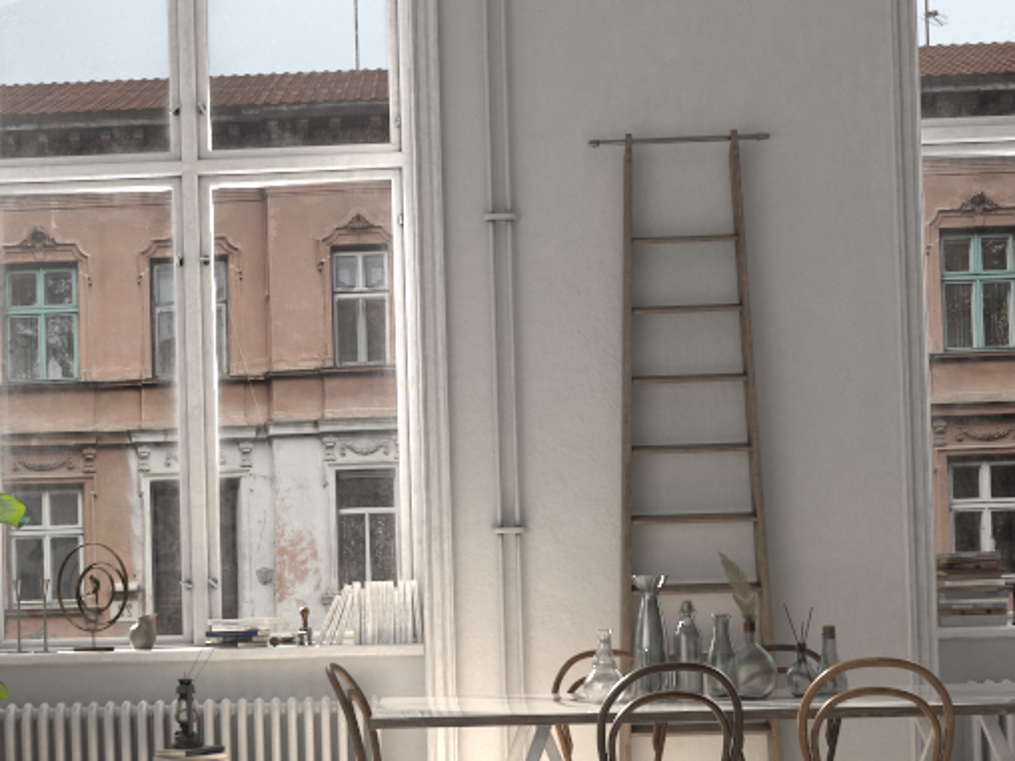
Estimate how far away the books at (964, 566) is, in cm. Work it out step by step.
Edge pixels: (936, 565), (1000, 568)
True span ≈ 24.5 cm
Apparent span = √((1000 - 936)² + (568 - 565)²) = 64 px
Focal length ≈ 1770 px
Depth = focal length × true span / apparent span = 1770 × 24.5 / 64 = 677.6 cm
